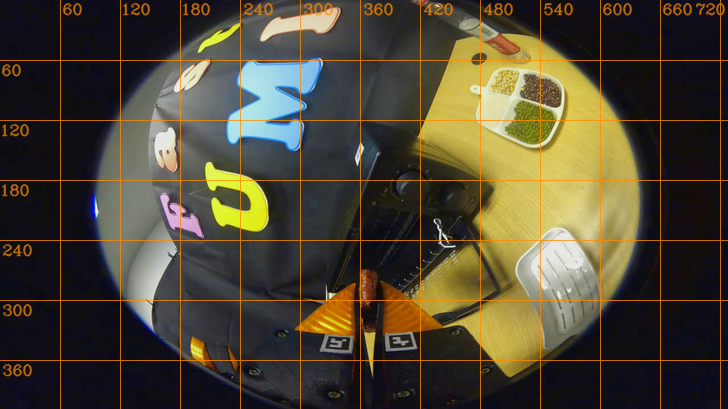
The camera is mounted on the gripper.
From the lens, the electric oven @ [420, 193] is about 18.9 cm away.
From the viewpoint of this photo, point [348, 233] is 24.2 cm away.
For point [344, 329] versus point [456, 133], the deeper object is point [456, 133].
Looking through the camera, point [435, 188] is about 20.5 cm away.
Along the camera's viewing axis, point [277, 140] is 46.8 cm out.
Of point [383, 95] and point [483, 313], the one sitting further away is point [383, 95].
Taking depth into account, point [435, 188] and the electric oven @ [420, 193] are 3.0 cm apart.
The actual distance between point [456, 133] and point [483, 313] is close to 36.5 cm.
